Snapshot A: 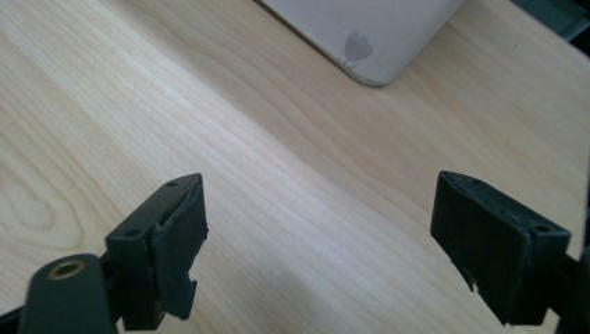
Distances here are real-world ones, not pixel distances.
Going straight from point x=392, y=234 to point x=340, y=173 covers 4.4 centimetres.
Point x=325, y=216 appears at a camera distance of 15.6 centimetres.
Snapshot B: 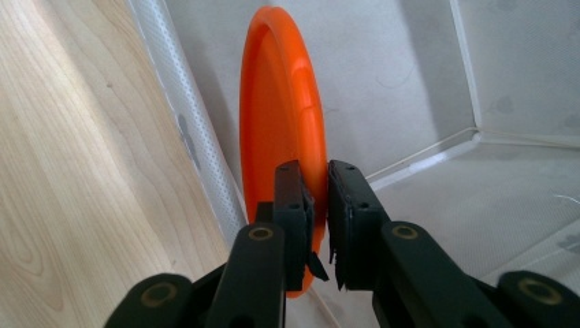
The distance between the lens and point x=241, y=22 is 26.0 centimetres.
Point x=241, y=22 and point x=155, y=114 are 11.0 centimetres apart.
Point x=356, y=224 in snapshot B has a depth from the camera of 7.5 centimetres.
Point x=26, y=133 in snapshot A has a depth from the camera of 13.0 centimetres.
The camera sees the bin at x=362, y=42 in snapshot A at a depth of 18.8 centimetres.
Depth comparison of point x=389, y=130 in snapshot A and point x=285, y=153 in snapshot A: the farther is point x=389, y=130 in snapshot A.
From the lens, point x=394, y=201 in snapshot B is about 28.2 centimetres away.
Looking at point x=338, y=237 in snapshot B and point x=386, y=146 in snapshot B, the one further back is point x=386, y=146 in snapshot B.
